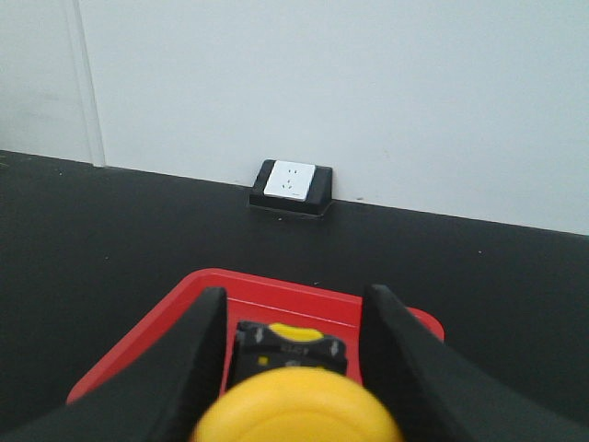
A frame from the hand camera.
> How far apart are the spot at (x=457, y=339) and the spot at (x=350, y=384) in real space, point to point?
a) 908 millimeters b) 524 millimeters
b
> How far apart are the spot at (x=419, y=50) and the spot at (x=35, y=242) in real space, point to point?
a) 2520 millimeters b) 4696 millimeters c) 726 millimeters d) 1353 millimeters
c
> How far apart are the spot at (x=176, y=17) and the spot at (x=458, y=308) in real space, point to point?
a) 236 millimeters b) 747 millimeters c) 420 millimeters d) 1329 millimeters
b
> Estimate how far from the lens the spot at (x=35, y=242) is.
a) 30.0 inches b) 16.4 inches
a
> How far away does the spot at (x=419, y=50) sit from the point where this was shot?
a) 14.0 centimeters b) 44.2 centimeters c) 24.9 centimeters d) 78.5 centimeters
d
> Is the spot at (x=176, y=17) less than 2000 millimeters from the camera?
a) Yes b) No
a
